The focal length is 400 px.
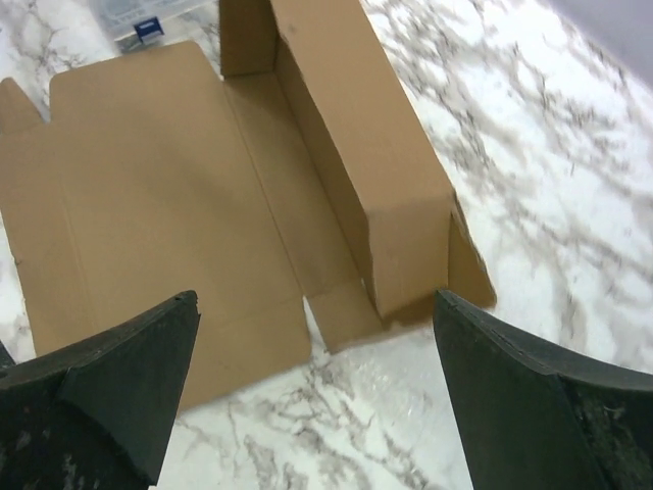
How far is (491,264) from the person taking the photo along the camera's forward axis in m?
0.40

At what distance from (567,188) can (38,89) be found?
0.58 meters

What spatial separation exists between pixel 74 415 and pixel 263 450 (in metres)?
0.30

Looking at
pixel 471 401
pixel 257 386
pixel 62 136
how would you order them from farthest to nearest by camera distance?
1. pixel 62 136
2. pixel 257 386
3. pixel 471 401

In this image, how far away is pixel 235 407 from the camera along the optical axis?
1.156 feet

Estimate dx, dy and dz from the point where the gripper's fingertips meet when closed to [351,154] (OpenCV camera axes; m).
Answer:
(0.018, -0.071, 0.071)

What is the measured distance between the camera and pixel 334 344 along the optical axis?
0.37 metres

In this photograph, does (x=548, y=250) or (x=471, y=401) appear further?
(x=548, y=250)

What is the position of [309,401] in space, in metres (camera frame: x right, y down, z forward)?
(-0.018, 0.138, 0.358)

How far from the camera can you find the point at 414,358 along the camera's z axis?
0.37 meters

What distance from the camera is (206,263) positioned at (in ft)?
1.24

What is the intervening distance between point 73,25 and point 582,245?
1.999ft

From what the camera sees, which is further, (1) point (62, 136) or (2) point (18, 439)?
(1) point (62, 136)

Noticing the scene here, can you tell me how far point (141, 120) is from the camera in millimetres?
413

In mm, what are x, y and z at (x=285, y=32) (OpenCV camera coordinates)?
(-27, -129, 238)

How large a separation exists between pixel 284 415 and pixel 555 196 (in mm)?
357

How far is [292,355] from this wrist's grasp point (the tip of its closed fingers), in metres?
0.23

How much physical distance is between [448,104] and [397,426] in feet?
1.12

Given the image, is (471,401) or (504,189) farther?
(504,189)

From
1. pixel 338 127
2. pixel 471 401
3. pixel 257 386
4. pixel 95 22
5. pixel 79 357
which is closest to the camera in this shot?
pixel 79 357

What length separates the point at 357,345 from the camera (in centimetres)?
37.2

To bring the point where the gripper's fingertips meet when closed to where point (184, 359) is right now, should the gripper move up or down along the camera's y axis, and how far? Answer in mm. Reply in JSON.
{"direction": "down", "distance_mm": 18}

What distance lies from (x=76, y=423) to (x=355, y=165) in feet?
0.57

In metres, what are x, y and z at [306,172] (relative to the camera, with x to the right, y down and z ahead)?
(-0.024, -0.079, 0.415)

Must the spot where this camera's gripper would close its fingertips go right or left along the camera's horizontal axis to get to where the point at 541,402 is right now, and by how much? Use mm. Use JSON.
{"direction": "right", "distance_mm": 45}

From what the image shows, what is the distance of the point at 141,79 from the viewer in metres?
0.43

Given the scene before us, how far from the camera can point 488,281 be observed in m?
0.23
